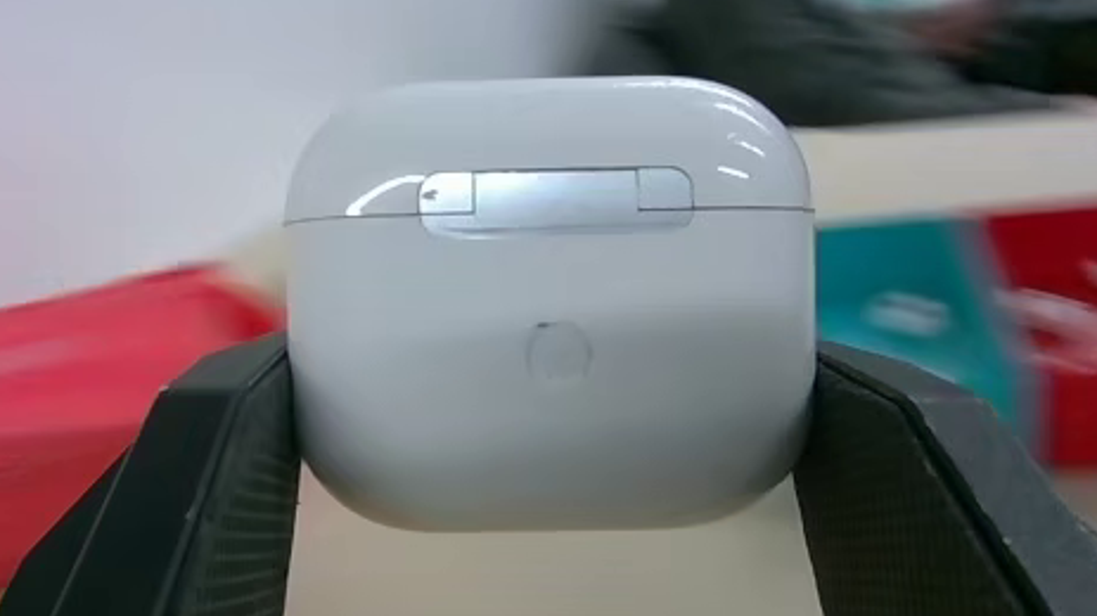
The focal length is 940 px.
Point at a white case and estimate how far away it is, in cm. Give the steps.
Location: (553, 278)
Opposite edges: (287, 308), (813, 300)
Size in pixels = √((813 - 287)² + (308 - 300)²) = 526 px
Physical size ≈ 5.1 cm
Depth = focal length × physical size / size in pixels = 940 × 5.1 / 526 = 9.1 cm
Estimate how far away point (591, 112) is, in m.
0.089
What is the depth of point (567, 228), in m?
0.087
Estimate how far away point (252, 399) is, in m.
0.082
